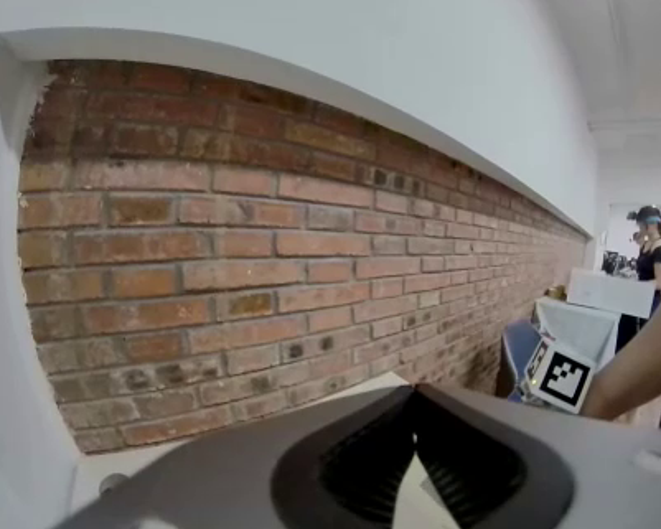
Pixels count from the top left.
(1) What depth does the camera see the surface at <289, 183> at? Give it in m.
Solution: 0.514 m
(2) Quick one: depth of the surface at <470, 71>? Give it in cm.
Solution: 51.1 cm
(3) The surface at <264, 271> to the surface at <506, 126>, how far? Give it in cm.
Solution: 87.5 cm
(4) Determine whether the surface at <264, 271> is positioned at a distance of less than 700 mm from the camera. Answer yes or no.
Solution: yes
